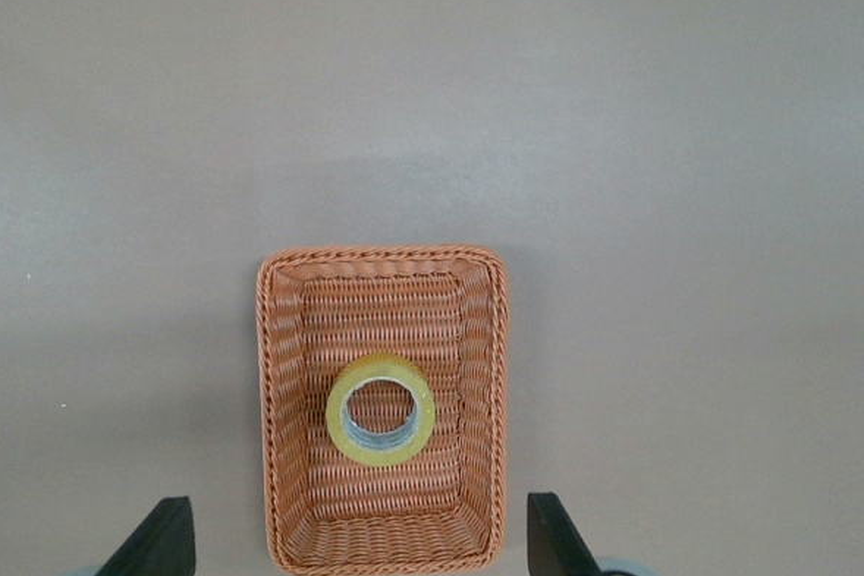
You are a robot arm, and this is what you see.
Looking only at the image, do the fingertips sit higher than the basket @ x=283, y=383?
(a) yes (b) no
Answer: b
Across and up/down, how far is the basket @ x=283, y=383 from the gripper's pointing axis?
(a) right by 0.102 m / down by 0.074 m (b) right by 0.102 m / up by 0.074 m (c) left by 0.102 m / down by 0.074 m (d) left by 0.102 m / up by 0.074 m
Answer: c
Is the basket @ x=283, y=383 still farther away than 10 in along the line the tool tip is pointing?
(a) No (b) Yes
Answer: b
